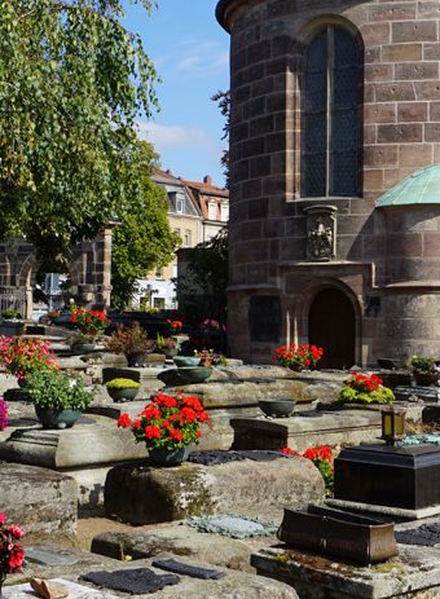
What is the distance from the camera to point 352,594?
22.5 ft

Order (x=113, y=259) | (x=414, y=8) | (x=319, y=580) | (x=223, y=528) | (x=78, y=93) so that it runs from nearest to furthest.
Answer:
(x=319, y=580), (x=223, y=528), (x=78, y=93), (x=414, y=8), (x=113, y=259)

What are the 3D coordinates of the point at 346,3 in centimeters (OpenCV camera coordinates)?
(240, -567, 2126)

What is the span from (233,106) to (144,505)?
15.0 m

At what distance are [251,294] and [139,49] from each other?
9674 millimetres

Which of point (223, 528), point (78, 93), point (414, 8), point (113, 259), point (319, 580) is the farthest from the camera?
point (113, 259)

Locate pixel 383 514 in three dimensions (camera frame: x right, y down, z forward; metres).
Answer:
(1.16, 1.51, 8.22)

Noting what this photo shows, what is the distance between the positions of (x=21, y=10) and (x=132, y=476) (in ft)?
20.3

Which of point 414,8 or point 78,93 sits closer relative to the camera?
point 78,93

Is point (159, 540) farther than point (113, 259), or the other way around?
point (113, 259)

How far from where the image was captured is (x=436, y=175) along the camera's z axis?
2049cm

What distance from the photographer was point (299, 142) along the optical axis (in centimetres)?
2227

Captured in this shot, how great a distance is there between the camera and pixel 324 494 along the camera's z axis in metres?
10.8

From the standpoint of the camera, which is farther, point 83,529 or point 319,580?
point 83,529

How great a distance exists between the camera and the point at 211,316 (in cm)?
3404

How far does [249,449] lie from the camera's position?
42.0 ft

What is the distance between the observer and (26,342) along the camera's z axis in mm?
17452

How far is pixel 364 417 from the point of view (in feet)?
46.4

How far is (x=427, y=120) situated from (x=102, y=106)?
336 inches

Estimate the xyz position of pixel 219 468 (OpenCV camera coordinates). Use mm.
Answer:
(7, 1441, 10106)

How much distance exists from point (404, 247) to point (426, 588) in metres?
13.8

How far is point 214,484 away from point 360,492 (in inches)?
63.6

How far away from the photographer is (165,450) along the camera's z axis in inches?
395
